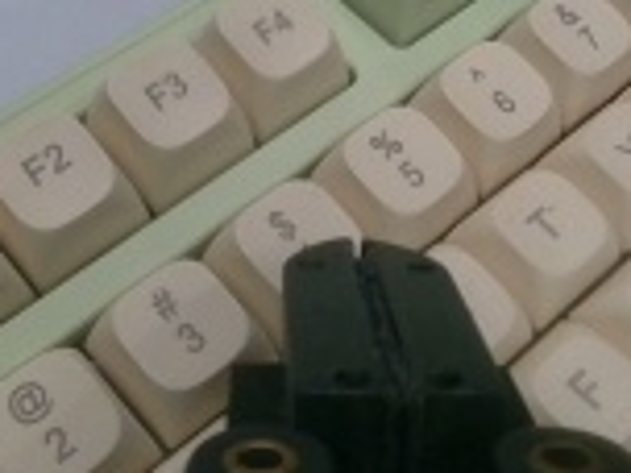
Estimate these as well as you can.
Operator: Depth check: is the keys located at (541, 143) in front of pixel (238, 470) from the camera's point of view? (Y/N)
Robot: N
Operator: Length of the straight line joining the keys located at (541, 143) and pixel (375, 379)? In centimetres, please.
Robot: About 7 centimetres.
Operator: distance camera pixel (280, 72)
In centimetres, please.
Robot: That's 13 centimetres.
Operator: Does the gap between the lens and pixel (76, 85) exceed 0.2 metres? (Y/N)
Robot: N
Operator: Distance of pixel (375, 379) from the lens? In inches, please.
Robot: Looks like 3 inches.
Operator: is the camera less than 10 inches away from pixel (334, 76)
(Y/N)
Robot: Y
